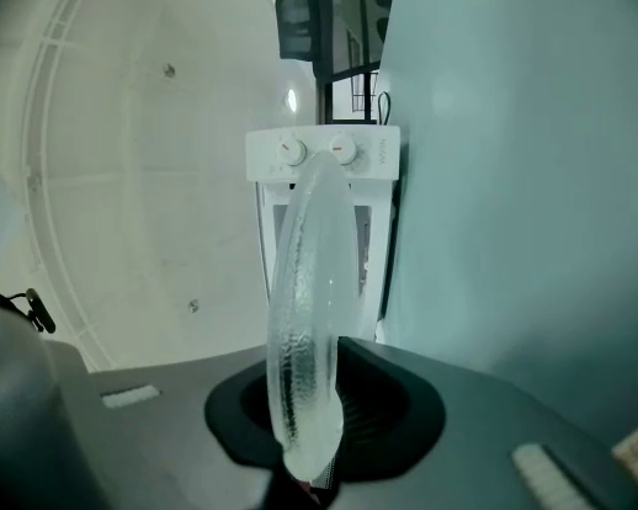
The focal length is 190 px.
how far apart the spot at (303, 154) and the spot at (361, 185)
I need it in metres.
Around 0.108 metres.
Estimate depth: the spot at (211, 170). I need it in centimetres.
Around 292.2 centimetres.
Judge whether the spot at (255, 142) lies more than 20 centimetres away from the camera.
Yes.
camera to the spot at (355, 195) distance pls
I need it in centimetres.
Around 30.6 centimetres.
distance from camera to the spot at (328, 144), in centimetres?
Around 25.4 centimetres.
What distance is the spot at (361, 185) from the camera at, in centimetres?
Around 29.8 centimetres.
